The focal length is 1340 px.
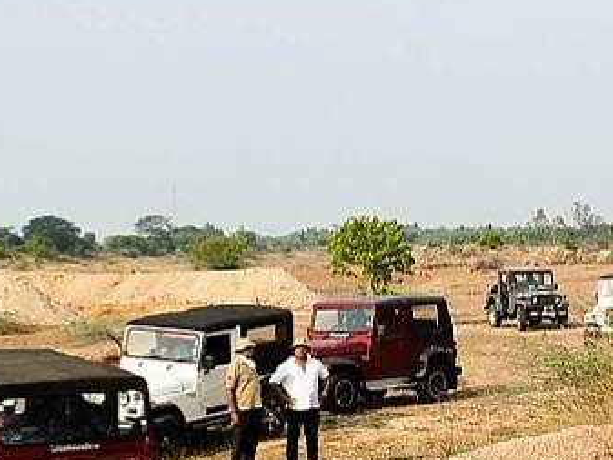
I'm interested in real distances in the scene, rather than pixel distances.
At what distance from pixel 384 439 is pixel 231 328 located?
305 cm

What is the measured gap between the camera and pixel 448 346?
25.3m

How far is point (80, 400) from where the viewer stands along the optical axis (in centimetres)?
1179

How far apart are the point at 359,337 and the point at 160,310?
2932 centimetres

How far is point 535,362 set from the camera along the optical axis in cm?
1913

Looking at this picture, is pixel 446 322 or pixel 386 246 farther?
pixel 386 246

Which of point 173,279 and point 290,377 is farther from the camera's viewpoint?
point 173,279

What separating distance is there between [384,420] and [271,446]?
10.0 ft

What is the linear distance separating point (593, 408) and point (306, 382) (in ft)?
13.6

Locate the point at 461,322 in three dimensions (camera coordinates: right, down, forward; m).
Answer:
(5.28, 3.17, 45.61)

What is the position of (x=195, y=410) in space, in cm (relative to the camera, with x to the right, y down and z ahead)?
(-158, 258, 1939)

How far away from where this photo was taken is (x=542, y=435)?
54.9 ft

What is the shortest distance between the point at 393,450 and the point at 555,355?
275 cm

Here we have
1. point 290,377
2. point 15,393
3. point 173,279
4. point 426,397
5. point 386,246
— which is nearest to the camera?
point 15,393

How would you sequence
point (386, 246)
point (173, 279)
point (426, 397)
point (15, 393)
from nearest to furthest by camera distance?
point (15, 393) < point (426, 397) < point (386, 246) < point (173, 279)

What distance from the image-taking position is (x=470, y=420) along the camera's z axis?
878 inches

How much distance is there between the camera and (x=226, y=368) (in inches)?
775

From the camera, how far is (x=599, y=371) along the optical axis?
17898mm

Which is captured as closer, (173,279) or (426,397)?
(426,397)

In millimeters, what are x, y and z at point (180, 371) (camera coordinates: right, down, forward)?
(-1789, 2039, 19459)

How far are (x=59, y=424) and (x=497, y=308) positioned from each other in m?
32.1

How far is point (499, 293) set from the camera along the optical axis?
141 feet

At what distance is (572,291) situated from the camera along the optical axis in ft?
195
